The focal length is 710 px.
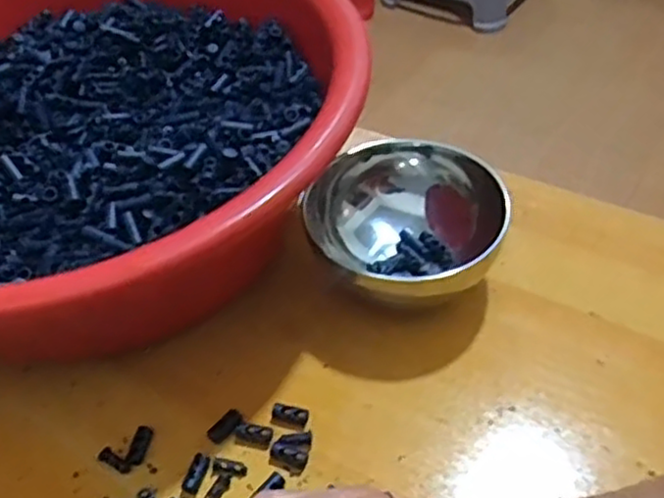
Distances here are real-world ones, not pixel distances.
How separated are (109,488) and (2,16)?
1.142 feet

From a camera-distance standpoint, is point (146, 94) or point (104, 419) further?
point (146, 94)

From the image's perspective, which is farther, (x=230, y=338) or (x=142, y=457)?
(x=230, y=338)

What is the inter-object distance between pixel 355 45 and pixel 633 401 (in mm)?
238

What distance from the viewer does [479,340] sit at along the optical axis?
393 millimetres

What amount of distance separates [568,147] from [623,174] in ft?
0.428

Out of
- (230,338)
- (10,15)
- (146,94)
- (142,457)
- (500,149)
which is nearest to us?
(142,457)

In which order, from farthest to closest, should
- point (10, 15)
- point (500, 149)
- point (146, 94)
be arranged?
point (500, 149), point (10, 15), point (146, 94)

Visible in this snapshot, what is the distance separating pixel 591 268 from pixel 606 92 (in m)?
1.219

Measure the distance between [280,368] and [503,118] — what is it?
1342mm

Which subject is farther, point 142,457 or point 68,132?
point 68,132

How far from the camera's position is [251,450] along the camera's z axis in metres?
0.352

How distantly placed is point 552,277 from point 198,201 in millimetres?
209

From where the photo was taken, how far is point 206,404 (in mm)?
373

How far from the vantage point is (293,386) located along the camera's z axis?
37.7 cm

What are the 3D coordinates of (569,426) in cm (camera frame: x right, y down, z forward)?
(11.8, 8.8, 35.4)

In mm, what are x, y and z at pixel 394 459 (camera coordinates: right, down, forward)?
(30, 102, 346)

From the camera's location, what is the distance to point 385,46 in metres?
1.676

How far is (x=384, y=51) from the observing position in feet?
5.534

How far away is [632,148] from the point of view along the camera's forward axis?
1.511 m

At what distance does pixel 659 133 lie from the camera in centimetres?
146.5

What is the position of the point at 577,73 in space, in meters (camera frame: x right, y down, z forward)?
(0.525, -0.377, 1.526)

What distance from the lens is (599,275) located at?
417 mm
